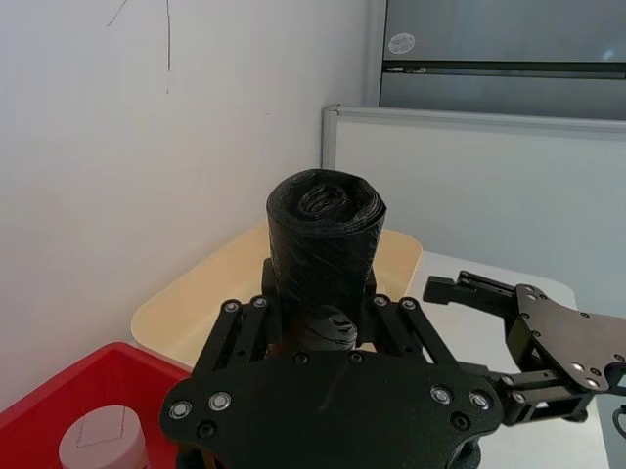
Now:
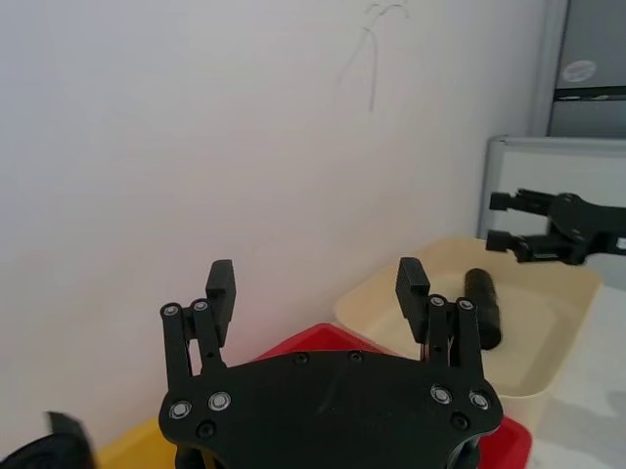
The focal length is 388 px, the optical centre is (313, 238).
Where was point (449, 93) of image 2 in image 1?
[272, 54]
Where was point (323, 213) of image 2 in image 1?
[113, 199]
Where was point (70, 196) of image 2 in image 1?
out of view
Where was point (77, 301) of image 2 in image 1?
out of view
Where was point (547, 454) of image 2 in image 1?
hidden
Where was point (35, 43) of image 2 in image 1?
out of view
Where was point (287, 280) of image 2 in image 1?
[67, 290]
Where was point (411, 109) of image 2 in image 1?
[226, 70]
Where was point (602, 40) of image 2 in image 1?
[418, 14]
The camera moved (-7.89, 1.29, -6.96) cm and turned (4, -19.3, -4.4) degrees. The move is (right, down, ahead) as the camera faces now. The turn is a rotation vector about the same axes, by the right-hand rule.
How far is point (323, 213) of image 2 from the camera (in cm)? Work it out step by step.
In image 1: (113, 199)
Lens distortion: small
Without the rotation = (113, 199) rotated by (-4, 19.3, 4.4) degrees = (261, 220)
Disparity in x = 261 − 323 = -62 px
Pixels from centre = 261 − 313 = -52 px
Depth = (focal length × move right − pixels from centre × move ahead) ÷ disparity = (388 × (-7.89) − (-52) × (-6.96)) ÷ (-62) = (-3061.32 − 361.92) ÷ (-62) = -3423.24 ÷ (-62) = 55.2 cm
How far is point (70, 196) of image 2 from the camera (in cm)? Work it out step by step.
In image 1: out of view, so can't triangulate
Depth by eye ≈ 32.5 cm
